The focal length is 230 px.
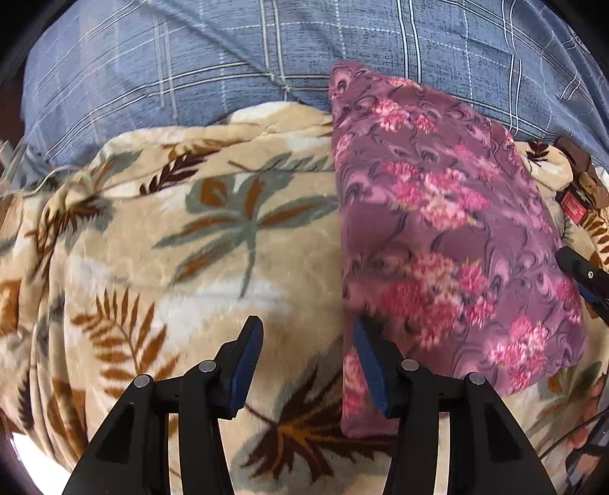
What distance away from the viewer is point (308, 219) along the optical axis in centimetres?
21.4

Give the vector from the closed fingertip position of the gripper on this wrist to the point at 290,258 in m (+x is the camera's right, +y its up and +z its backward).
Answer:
(-0.012, 0.033, -0.069)

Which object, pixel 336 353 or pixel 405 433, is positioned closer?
pixel 405 433

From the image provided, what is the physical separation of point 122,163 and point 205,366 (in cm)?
33.2

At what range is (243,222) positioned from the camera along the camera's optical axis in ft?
0.696

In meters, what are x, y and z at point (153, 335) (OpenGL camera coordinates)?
(-0.133, -0.070, -0.168)

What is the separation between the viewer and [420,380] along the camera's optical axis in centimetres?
6.5

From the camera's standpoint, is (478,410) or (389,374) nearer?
(478,410)

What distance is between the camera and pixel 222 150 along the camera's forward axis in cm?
25.4

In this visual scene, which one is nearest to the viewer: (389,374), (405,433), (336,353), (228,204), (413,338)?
(405,433)

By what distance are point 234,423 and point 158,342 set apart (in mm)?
95

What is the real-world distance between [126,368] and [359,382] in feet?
0.666

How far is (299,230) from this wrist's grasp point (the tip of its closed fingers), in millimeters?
99

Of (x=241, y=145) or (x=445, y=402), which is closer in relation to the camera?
(x=445, y=402)

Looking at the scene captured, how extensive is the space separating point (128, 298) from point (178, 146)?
202mm

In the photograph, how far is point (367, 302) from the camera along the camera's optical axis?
125 millimetres

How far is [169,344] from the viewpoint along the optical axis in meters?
0.166

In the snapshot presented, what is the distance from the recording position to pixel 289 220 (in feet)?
0.701

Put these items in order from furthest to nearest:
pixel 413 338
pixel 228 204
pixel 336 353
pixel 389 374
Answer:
pixel 228 204, pixel 336 353, pixel 413 338, pixel 389 374

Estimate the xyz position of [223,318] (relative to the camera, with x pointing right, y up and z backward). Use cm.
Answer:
(-6.6, -5.1, -17.7)

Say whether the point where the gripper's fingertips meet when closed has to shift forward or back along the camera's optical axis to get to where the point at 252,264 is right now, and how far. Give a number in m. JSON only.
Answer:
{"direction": "forward", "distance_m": 0.065}

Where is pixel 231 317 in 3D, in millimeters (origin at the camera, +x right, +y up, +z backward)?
(-59, -49, -178)

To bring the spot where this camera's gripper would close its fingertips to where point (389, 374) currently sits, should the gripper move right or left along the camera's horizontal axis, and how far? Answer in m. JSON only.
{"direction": "right", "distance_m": 0.031}

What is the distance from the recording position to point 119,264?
7.59 inches

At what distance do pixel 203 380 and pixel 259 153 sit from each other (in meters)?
0.245

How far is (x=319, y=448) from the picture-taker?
12.3 cm

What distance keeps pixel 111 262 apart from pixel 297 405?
235mm
